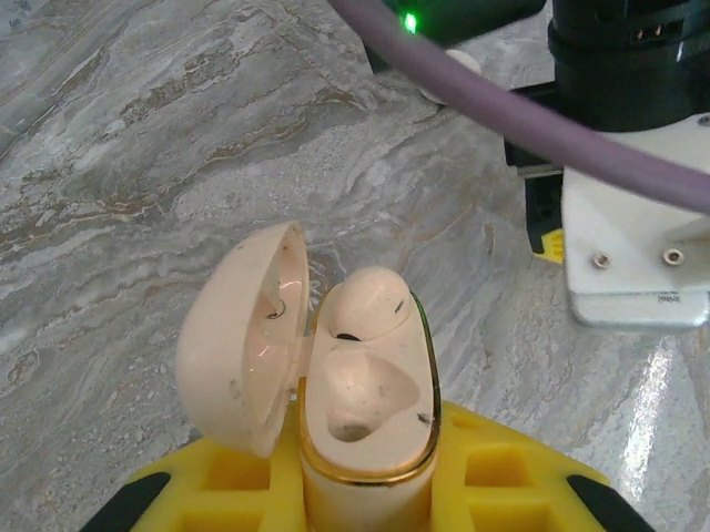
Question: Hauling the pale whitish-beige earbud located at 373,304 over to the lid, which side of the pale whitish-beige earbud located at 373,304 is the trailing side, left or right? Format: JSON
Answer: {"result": "right"}

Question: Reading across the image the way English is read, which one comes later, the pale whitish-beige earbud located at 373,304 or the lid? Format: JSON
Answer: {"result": "the pale whitish-beige earbud"}

